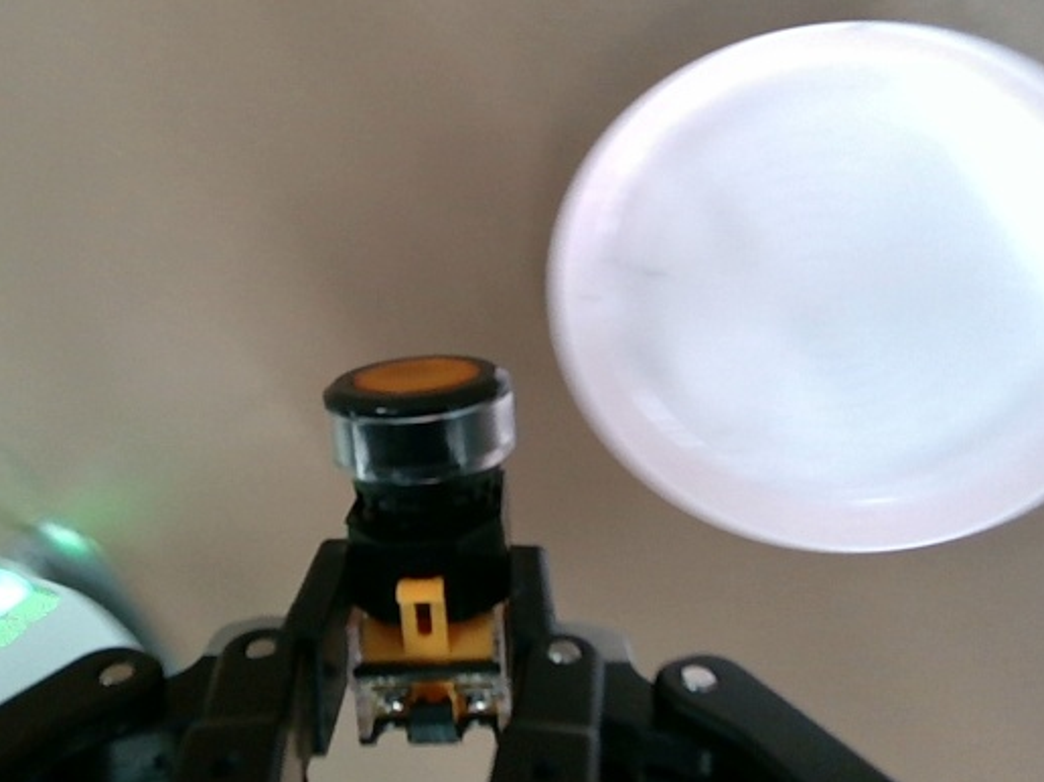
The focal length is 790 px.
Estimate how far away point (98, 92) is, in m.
0.376
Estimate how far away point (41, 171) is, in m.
0.410
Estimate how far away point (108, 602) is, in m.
0.517
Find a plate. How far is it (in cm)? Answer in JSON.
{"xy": [842, 262], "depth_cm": 26.1}
